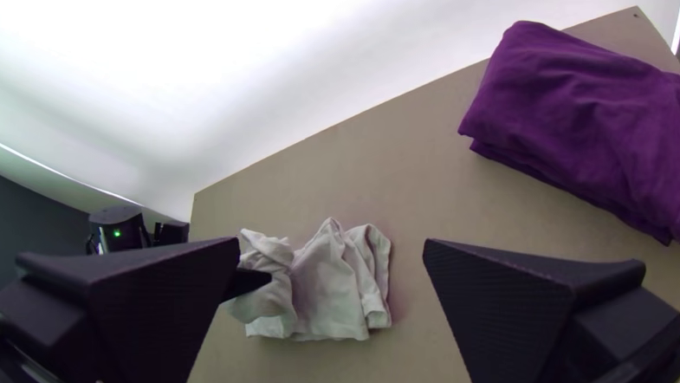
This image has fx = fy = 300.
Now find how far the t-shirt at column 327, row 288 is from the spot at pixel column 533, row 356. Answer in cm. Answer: My estimate is 38.0 centimetres.
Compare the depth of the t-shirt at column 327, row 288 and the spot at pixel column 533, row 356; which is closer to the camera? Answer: That's the spot at pixel column 533, row 356.
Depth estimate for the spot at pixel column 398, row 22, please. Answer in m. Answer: 0.411 metres or so.
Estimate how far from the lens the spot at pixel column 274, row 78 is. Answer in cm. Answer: 52.4 centimetres or so.
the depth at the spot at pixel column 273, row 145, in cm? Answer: 73.8 centimetres.
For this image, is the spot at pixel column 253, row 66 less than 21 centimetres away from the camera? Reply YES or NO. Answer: NO
